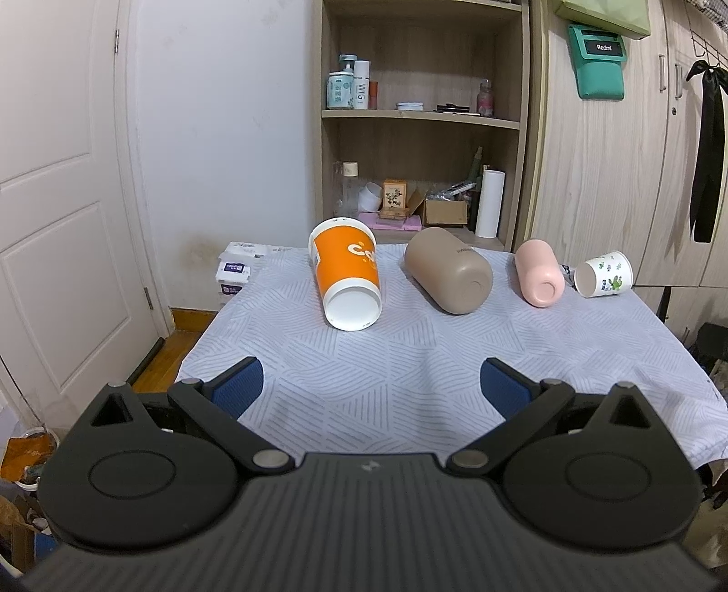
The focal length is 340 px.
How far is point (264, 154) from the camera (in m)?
1.095
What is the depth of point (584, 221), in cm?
68.6
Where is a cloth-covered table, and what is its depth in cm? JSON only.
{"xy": [409, 364], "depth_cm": 31.0}
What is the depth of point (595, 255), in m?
0.721
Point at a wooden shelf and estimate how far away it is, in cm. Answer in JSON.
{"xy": [422, 114], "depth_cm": 68.5}
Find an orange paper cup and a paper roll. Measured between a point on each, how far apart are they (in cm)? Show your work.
Orange paper cup: at (346, 272), depth ~ 34.5 cm
Paper roll: at (489, 202), depth ~ 82.1 cm
Gap in the image plane ~ 38.7 cm
Depth gap = 82.1 - 34.5 = 47.6 cm
Distance = sqrt(gap in the image plane**2 + depth gap**2) = sqrt(38.7**2 + 47.6**2) = 61.3 cm
